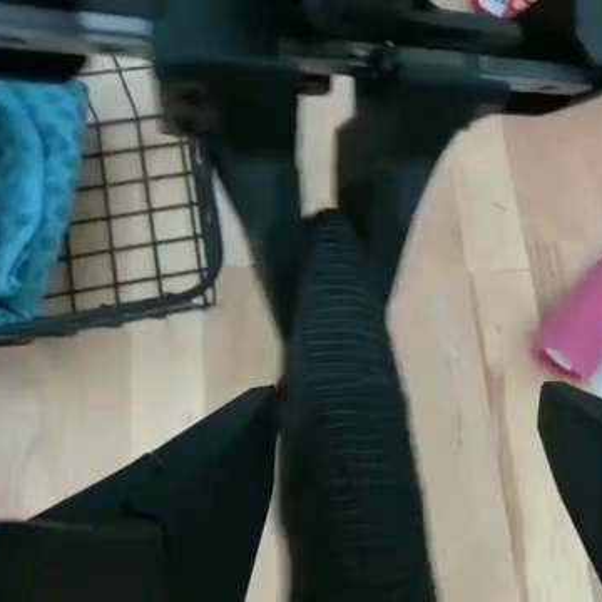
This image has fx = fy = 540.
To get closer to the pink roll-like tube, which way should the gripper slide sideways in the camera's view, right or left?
Right.
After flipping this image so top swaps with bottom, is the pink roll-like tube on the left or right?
Right.
